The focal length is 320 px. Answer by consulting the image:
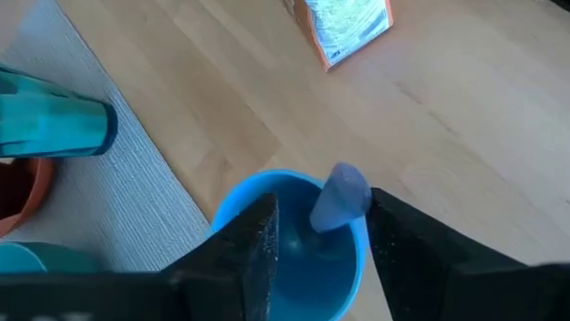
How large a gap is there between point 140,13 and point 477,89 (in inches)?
13.08

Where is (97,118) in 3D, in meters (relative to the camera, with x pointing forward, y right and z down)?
(0.317, -0.187, -0.042)

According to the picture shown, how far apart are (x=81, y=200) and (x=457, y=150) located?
368 millimetres

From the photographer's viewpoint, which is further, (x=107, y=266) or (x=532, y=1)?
(x=107, y=266)

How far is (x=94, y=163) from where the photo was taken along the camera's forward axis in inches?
13.55

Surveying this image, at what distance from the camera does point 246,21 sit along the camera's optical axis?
29.2 cm

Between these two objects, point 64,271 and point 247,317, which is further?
point 64,271

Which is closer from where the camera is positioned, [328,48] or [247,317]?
[247,317]

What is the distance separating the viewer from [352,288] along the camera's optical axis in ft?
0.458

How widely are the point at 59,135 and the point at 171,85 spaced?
10.8 cm

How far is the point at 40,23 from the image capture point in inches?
15.76

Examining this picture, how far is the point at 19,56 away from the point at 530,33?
1.811 feet

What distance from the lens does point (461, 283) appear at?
55 millimetres

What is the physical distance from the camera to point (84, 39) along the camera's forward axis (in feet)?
1.210

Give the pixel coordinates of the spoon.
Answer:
[339, 196]

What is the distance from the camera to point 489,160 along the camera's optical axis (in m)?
0.215

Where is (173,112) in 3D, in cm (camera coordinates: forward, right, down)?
(31.2, -10.9, -4.8)

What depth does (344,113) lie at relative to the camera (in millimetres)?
253
